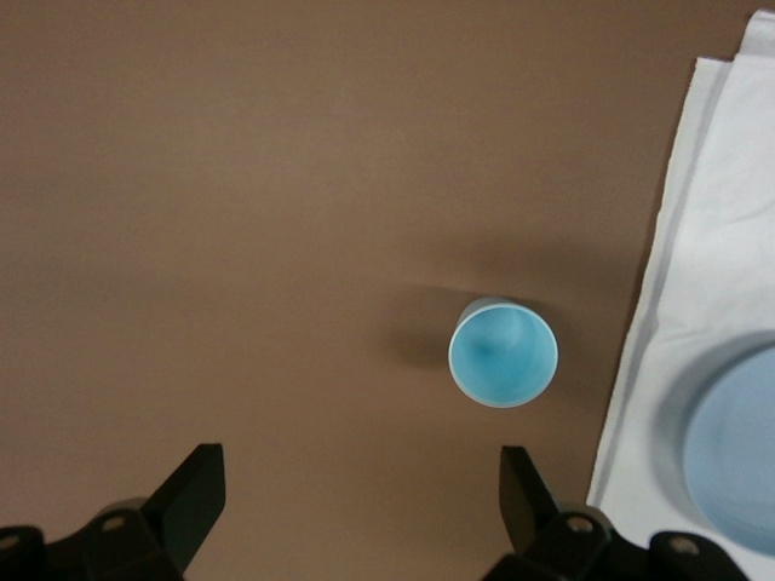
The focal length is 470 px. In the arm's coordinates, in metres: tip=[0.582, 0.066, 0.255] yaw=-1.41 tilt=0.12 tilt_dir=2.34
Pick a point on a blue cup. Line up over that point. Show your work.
Blue cup: pixel (504, 354)
Going straight down, the gripper lands at: (407, 321)
Gap right in the picture ≈ 0.084 m
Gap up in the picture ≈ -0.029 m
Picture right, in the arm's axes = (cos(yaw), sin(yaw)) = (cos(-1.41), sin(-1.41)) = (0.160, -0.987)
Picture up, in the arm's axes = (-sin(yaw), cos(yaw)) = (0.987, 0.160)
Move = gap right × picture right + gap up × picture up = 0.084 × (0.160, -0.987) + (-0.029) × (0.987, 0.160) = (-0.015, -0.088) m
Goal = tip + move = (0.582, 0.066) + (-0.015, -0.088) = (0.567, -0.022) m
Distance to move = √((-0.015)² + (-0.088)²) = 0.089 m
Lined up before moving (within 0.02 m)? 0.089 ≥ 0.02, so no
